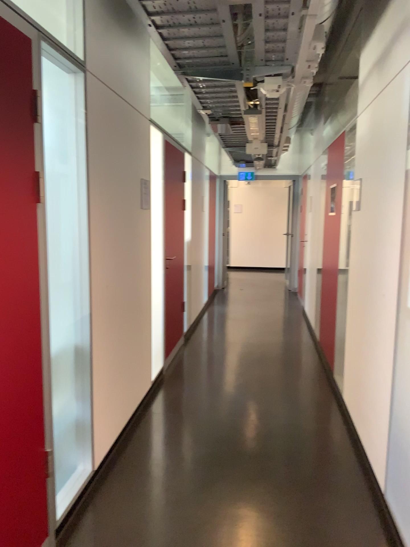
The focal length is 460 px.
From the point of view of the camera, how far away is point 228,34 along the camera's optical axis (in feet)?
7.31

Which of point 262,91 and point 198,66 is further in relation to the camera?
point 262,91

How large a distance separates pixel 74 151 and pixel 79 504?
1.76 metres

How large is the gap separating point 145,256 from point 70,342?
1253 millimetres

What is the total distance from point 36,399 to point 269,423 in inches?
73.0

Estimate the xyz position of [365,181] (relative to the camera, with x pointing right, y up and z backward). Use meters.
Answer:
(0.97, 0.55, -2.79)

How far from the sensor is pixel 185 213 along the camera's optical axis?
4.97 metres

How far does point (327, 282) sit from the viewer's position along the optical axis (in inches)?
165

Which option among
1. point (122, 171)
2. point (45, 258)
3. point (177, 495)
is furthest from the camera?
point (122, 171)

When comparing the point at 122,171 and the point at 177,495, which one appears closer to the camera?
the point at 177,495

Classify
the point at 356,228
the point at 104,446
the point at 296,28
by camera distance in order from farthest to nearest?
the point at 356,228 > the point at 104,446 > the point at 296,28

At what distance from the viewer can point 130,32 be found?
2.96m

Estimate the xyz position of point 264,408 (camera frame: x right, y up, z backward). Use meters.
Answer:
(0.44, -1.03, -3.44)

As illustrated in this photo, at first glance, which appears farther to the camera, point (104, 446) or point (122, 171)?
point (122, 171)

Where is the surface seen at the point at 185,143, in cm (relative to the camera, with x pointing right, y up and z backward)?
(-21, 135, -477)

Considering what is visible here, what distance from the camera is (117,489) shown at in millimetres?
2424

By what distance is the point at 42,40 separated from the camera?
1.86m

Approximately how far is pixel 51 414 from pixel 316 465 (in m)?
1.55

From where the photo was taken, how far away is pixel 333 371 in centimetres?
387

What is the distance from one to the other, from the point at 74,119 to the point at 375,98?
166cm

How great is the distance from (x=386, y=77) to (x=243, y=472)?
228cm

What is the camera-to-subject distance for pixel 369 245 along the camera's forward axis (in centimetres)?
263

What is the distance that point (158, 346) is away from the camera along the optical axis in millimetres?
3963
